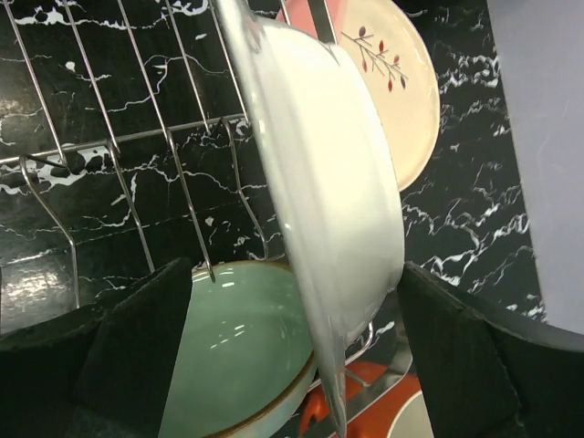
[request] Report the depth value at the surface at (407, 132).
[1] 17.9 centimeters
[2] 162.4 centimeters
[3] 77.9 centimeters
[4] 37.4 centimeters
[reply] [4]
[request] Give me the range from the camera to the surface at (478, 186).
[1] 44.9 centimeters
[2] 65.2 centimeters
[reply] [1]
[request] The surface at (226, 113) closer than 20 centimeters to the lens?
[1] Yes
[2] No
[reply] [2]
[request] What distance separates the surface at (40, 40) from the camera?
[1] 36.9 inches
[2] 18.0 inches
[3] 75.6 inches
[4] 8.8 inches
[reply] [4]
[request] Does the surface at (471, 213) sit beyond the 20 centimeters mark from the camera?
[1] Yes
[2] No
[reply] [1]
